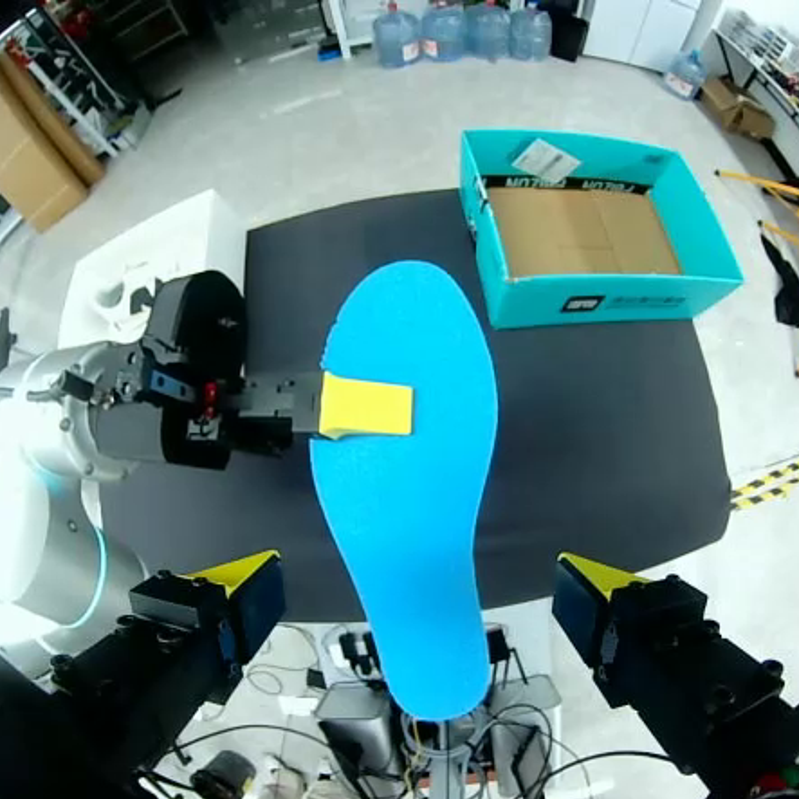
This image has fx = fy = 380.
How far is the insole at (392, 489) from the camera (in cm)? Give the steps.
Actual span: about 7.5 cm
Edge pixels: (316, 487), (482, 493)
Span in pixels = sqrt((482 - 316)^2 + (493 - 487)^2) = 166 px
Depth = focal length * actual span / span in pixels = 380 * 7.5 / 166 = 17.2 cm
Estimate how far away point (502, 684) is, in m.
0.981
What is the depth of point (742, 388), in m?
1.249
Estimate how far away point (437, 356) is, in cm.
17.6
